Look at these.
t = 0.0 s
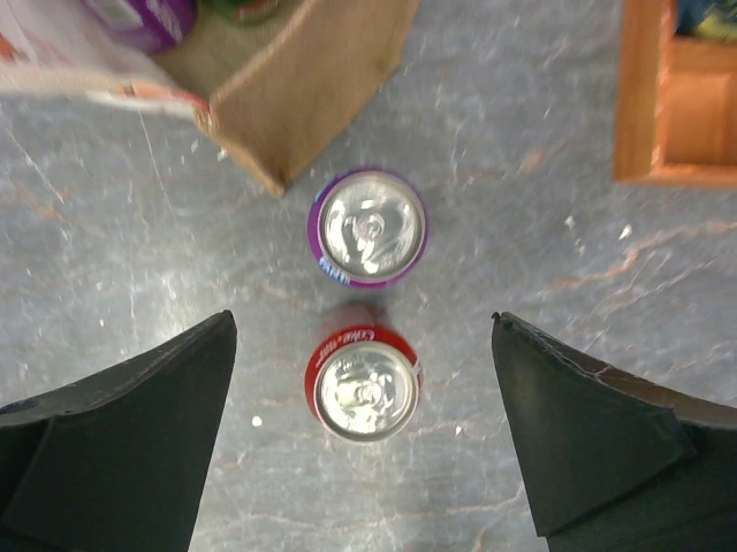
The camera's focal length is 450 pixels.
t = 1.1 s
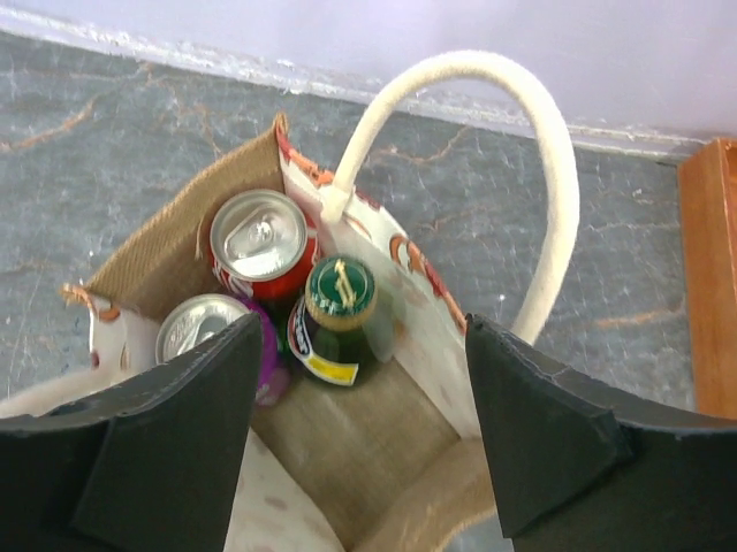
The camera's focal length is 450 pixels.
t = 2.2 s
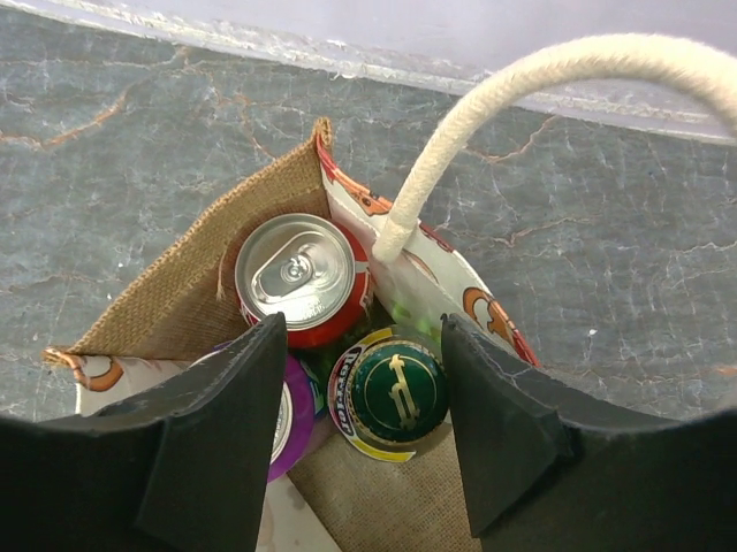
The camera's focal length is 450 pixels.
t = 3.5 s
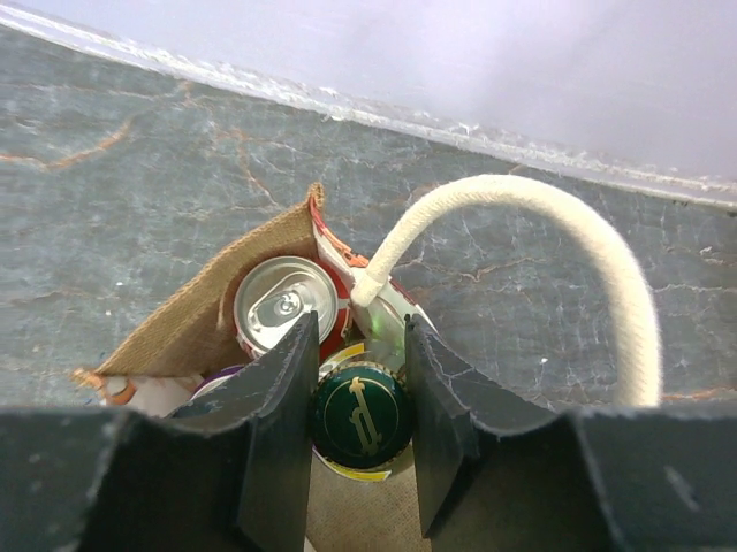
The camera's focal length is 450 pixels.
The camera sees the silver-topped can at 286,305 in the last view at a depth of twenty-three centimetres.
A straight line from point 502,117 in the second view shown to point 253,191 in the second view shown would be twenty-six centimetres long.
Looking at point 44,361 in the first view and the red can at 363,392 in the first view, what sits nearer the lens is the red can at 363,392 in the first view.
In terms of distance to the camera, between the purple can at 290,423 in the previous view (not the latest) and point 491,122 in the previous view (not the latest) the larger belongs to point 491,122 in the previous view (not the latest).
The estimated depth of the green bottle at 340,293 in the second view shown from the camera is seventeen centimetres.
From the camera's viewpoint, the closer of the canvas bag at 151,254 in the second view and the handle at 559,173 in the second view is the handle.
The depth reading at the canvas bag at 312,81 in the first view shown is twenty-three centimetres.
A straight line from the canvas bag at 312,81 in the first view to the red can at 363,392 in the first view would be sixteen centimetres long.
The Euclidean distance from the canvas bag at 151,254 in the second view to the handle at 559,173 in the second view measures nineteen centimetres.
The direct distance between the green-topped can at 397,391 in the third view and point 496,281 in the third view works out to twenty-two centimetres.
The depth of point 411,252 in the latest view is thirty-six centimetres.
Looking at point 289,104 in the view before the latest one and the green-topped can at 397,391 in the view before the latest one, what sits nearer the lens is the green-topped can at 397,391 in the view before the latest one.
